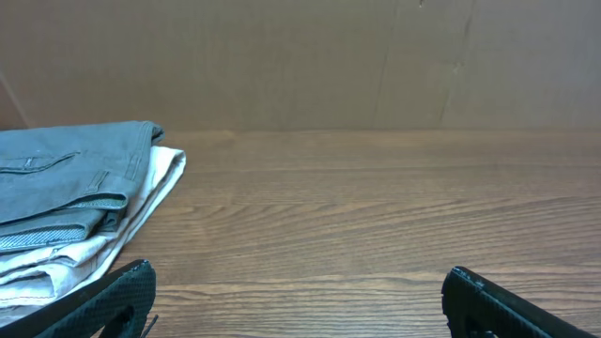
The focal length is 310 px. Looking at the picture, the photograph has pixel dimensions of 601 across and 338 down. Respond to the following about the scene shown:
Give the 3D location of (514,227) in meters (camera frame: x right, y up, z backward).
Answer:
(0.263, -0.072, -0.375)

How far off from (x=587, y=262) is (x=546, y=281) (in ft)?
0.228

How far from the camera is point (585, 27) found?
0.556 m

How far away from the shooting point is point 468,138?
60.8 cm

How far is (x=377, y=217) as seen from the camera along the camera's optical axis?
38.5cm

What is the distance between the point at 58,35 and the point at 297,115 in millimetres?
412

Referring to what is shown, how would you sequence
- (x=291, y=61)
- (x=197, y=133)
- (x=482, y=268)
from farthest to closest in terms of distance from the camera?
1. (x=197, y=133)
2. (x=291, y=61)
3. (x=482, y=268)

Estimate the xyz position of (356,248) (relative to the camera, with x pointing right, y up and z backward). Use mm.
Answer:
(60, -86, -336)

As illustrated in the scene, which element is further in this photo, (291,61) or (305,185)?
(291,61)

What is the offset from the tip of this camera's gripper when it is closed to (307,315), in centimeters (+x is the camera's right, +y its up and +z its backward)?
(0.6, -9.4, -17.0)

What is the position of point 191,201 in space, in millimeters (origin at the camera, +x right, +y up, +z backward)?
(-146, -41, -401)

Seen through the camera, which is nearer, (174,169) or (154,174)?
(154,174)

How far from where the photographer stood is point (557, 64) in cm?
58.8

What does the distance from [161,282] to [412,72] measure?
0.530 m

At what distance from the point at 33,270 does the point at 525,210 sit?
21.36 inches

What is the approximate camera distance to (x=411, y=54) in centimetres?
55.3

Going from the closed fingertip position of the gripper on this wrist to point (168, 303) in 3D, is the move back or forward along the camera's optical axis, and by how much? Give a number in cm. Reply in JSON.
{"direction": "forward", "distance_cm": 17.5}

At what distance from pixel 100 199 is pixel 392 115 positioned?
518 mm

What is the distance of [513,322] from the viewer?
0.215 ft

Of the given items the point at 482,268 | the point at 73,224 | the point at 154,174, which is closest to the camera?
the point at 73,224

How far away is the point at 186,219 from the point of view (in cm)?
36.9

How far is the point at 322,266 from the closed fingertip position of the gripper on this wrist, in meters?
0.229

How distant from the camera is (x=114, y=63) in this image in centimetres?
51.4

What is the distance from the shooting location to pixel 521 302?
0.068m

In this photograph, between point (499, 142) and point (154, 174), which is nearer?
point (154, 174)

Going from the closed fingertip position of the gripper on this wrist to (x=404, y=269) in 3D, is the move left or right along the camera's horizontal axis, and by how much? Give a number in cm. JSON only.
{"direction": "right", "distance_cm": 10.6}

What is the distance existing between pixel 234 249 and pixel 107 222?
126mm
